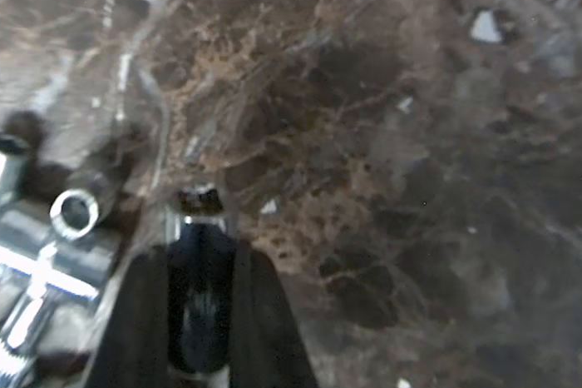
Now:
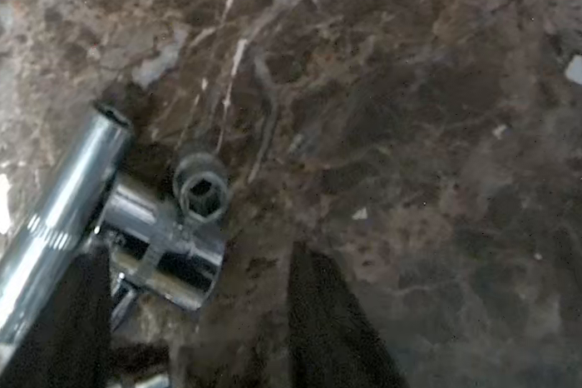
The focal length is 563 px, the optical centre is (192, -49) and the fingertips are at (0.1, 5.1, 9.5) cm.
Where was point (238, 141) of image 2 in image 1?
[136, 152]
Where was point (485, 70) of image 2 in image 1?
[378, 44]
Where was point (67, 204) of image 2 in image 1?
out of view
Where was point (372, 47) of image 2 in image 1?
[254, 40]
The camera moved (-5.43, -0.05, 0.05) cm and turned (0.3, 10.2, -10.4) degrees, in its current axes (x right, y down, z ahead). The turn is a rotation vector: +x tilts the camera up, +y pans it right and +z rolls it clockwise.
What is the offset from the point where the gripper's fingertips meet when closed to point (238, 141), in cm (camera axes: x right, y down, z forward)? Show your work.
In image 1: (136, 152)
Lens distortion: small
Corrected for the turn = (136, 152) rotated by (-0.3, -10.2, 10.4) degrees = (-6, 140)
Shift in x = -6 - 238 = -244 px
Pixels from centre = -6 - 192 = -198 px
Depth = (focal length * move right - pixels from centre * move ahead) / shift = (563 * (-5.43) - (-198) * 0.05) / (-244) = (-3057.09 - (-9.9)) / (-244) = -3047.19 / (-244) = 12.5 cm
Right of the camera ≈ 1.0 cm
Down from the camera ≈ 3.9 cm
Offset = (right, down, depth) - fingertips = (1.0, 3.9, 12.5) - (0.1, 5.1, 9.5) = (0.9, -1.2, 3.0) cm
Between the fingers? no
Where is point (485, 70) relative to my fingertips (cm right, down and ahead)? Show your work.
In image 1: (378, 44)
Lens distortion: small
Corrected for the turn = (378, 44) rotated by (-0.3, -10.2, 10.4) degrees = (254, 65)
Shift in x = 254 - 485 = -231 px
Pixels from centre = 254 - 192 = 62 px
Depth = (focal length * move right - pixels from centre * move ahead) / shift = (563 * (-5.43) - 62 * 0.05) / (-231) = (-3057.09 - 3.1) / (-231) = -3060.19 / (-231) = 13.2 cm
Right of the camera ≈ 6.9 cm
Down from the camera ≈ 2.6 cm
Offset = (right, down, depth) - fingertips = (6.9, 2.6, 13.2) - (0.1, 5.1, 9.5) = (6.8, -2.5, 3.7) cm
Between the fingers? no
